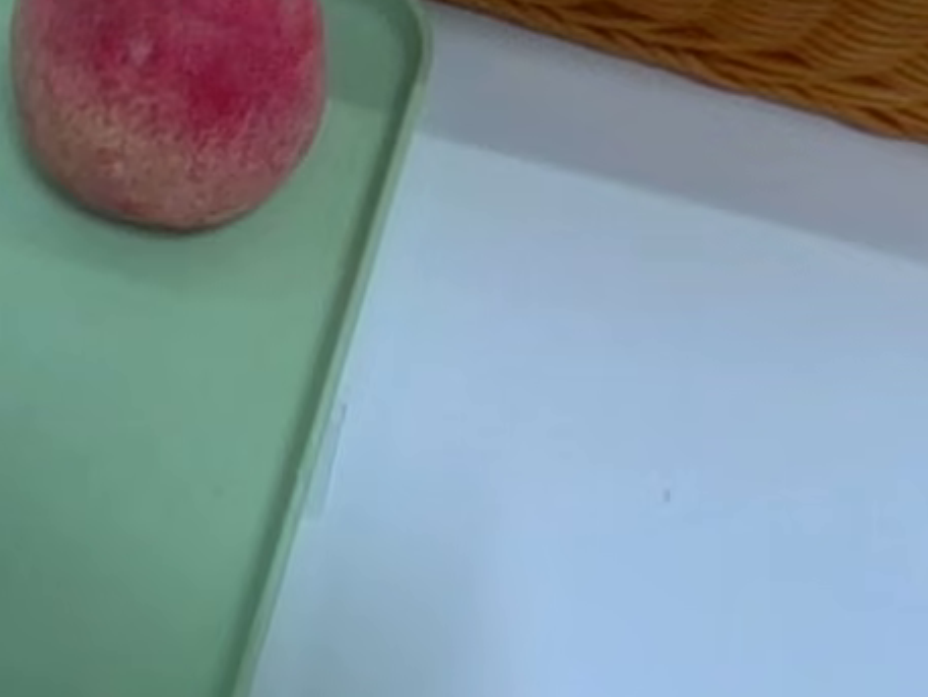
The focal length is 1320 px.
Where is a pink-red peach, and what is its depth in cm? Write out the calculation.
Location: (163, 41)
Endpoints: (10, 51), (322, 32)
Size in the image = √((322 - 10)² + (51 - 32)²) = 313 px
Actual size ≈ 6.6 cm
Distance = focal length · actual size / size in the image = 1320 · 6.6 / 313 = 27.8 cm
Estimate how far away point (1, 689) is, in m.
0.270
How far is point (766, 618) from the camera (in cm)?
29.3
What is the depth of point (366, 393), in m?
0.309
